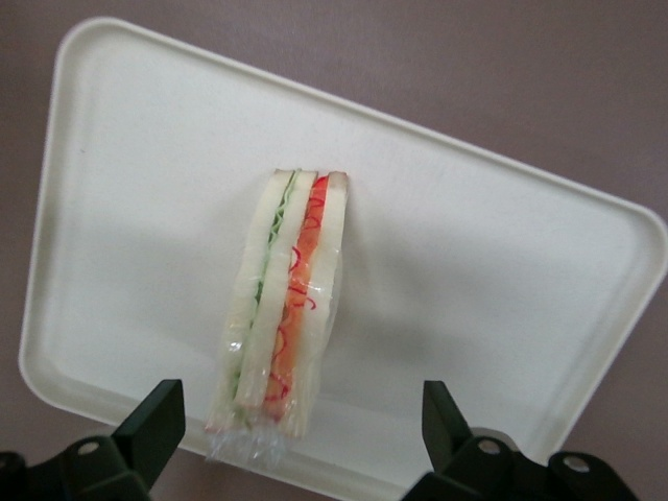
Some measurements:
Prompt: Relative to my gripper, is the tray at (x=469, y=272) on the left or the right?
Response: right

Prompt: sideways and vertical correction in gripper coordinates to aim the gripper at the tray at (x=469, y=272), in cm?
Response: 9.7 cm right, 2.5 cm up

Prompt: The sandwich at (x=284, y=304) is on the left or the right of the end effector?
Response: left

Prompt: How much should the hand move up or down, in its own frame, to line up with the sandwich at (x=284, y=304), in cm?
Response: 2.2 cm up

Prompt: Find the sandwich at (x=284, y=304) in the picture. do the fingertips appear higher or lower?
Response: lower

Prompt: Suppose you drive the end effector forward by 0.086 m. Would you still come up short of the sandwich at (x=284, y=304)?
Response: no

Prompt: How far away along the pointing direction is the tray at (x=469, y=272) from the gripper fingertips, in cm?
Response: 10.1 cm

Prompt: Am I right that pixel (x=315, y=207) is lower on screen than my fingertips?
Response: no

